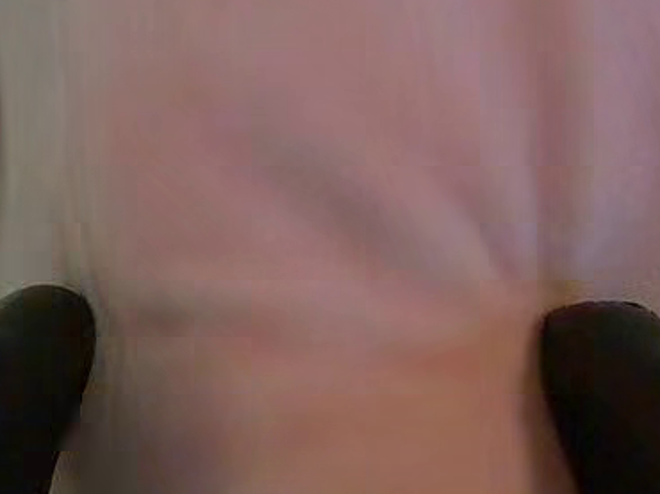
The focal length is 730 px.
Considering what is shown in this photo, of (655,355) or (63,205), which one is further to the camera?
(63,205)

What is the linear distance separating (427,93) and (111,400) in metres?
0.058

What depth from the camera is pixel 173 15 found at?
98 millimetres

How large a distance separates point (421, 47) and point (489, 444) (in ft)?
0.171

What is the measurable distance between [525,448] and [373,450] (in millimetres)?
20

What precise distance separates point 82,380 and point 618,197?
0.073 meters

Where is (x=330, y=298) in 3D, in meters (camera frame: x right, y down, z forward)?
(0.000, 0.007, 0.094)

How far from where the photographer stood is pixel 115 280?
95mm

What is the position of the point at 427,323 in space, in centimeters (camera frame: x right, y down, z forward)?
(1.2, 1.0, 9.5)

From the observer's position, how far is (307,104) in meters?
0.095

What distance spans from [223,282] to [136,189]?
0.018 meters

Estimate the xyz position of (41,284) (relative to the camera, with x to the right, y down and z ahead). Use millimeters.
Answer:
(-40, 5, 99)

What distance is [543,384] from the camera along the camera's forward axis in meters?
0.097

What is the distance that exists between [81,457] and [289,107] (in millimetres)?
53

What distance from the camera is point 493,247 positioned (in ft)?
0.321

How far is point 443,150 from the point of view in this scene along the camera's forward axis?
9.9 centimetres

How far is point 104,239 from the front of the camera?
97 millimetres

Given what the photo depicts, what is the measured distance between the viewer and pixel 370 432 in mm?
88

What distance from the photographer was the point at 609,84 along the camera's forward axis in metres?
0.099
